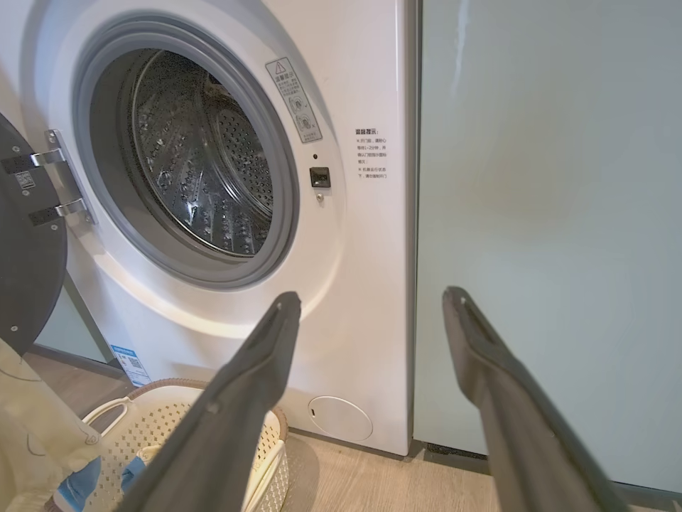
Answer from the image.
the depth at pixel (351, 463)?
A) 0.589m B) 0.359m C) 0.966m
A
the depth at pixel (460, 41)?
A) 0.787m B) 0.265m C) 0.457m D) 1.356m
B
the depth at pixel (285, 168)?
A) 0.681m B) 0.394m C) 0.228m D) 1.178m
B
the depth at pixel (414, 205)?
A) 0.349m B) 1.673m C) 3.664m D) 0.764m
A
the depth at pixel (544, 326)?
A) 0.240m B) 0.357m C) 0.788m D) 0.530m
B
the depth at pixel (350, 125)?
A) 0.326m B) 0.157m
A
